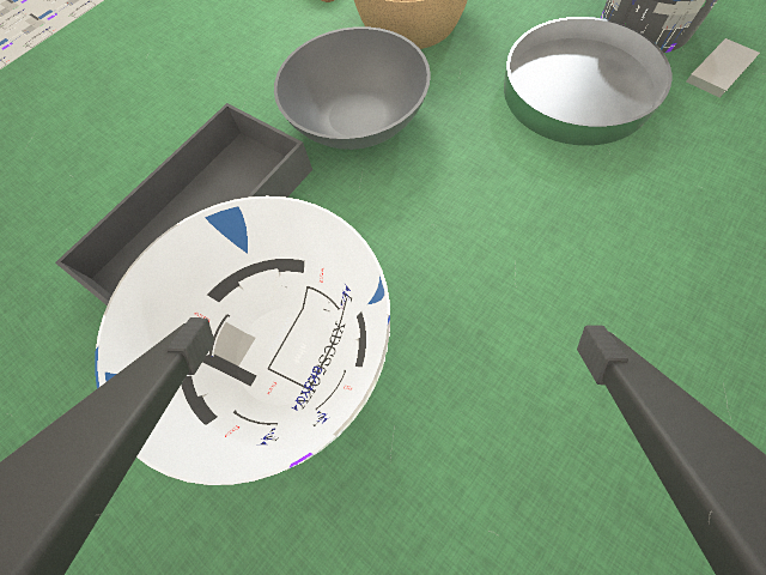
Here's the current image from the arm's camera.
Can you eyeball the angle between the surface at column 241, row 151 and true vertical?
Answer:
90°
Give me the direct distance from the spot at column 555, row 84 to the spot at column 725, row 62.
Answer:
16.1 cm
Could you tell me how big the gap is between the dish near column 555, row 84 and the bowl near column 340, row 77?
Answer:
7.8 cm
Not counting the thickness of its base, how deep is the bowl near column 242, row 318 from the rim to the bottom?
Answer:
8.2 cm
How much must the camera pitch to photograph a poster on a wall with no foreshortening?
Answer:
66°
